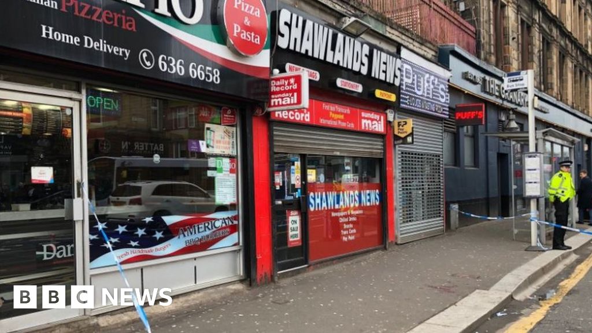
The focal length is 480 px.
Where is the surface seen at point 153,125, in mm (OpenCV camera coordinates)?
(-1712, -490, 5773)

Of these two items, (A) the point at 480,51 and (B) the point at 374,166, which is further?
(A) the point at 480,51

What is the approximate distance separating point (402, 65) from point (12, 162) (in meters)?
8.28

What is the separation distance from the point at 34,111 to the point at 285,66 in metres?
3.67

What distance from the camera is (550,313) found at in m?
5.88

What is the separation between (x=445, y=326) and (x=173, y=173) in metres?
3.61

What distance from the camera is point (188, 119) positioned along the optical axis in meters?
6.24

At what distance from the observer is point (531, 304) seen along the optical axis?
21.0ft

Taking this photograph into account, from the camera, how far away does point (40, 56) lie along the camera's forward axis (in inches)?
168

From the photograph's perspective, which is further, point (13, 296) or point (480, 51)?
point (480, 51)

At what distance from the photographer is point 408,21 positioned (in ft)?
39.1

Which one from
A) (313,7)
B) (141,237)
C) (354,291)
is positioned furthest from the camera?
(313,7)

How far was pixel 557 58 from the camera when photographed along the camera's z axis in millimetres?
24766

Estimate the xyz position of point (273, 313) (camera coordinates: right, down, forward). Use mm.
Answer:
(-256, 1695, 5539)

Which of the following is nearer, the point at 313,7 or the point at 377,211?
the point at 313,7

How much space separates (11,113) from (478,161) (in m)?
14.1

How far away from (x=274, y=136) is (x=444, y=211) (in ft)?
23.4

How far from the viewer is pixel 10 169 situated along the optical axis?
4453 millimetres

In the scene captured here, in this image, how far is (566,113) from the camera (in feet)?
82.5

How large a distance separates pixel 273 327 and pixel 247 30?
3786 mm

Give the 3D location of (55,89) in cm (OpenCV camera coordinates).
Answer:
(-237, -75, 473)

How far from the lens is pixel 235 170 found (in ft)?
22.5

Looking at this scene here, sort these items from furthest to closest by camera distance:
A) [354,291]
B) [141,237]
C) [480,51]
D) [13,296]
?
1. [480,51]
2. [354,291]
3. [141,237]
4. [13,296]
